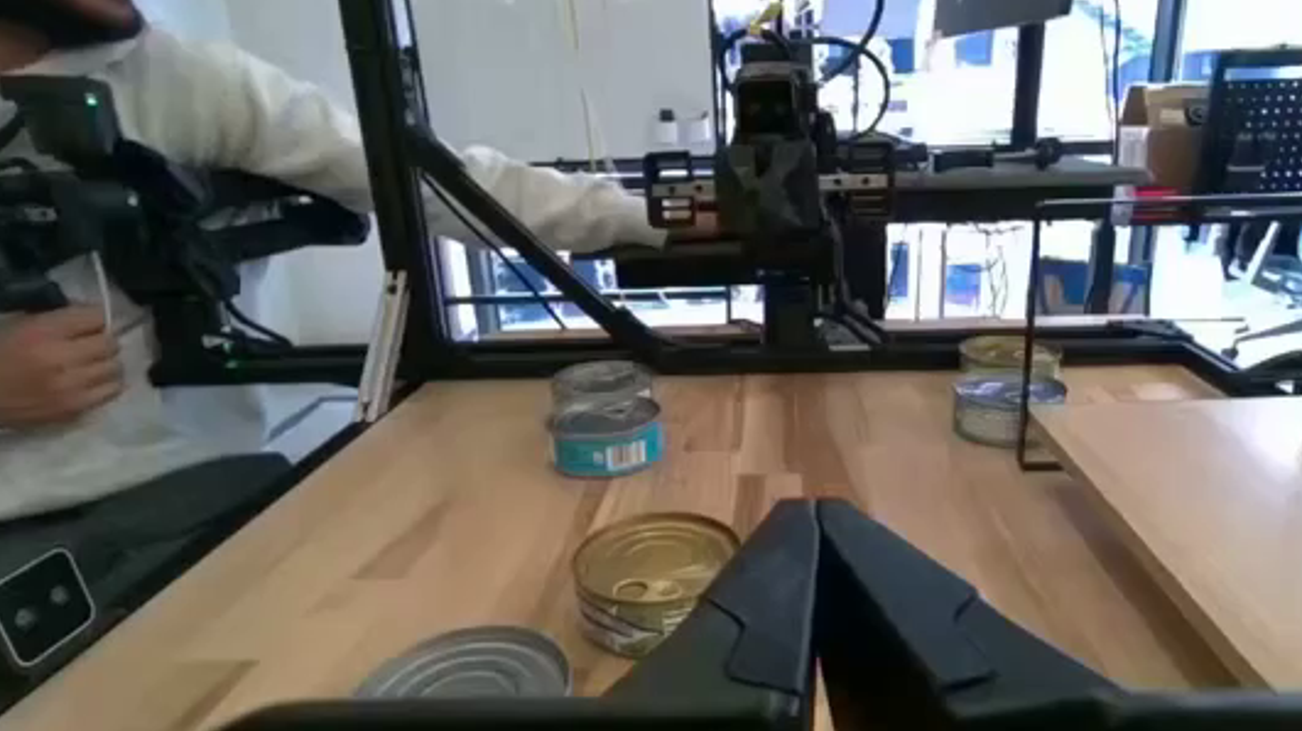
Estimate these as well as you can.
Q: I'm about to grab the blue albacore tuna tin near (609, 437). How wide is it?
1. 17.2 cm
2. 9.7 cm
3. 30.8 cm
4. 5.4 cm
A: 4. 5.4 cm
Q: Compute the depth of the blue albacore tuna tin near (609, 437) in camera coordinates.
1. 55.2 cm
2. 85.7 cm
A: 1. 55.2 cm
Q: Let me know the length of the blue albacore tuna tin near (609, 437).
1. 14.5 cm
2. 4.0 cm
3. 7.6 cm
A: 3. 7.6 cm
